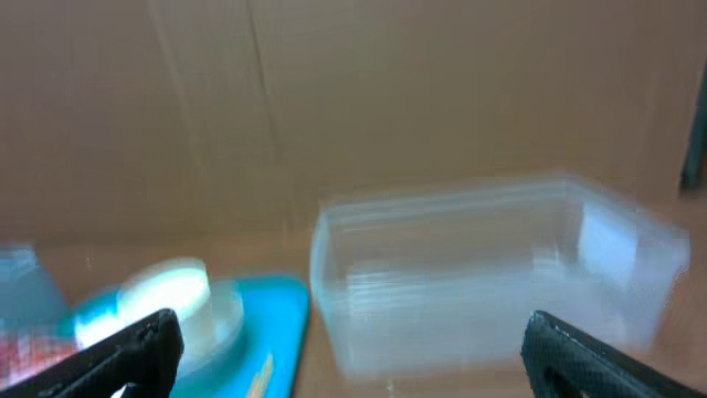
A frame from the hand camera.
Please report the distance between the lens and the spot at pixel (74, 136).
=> 0.623 m
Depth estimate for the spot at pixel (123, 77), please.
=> 0.575 m
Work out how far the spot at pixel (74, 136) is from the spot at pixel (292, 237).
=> 0.421 m
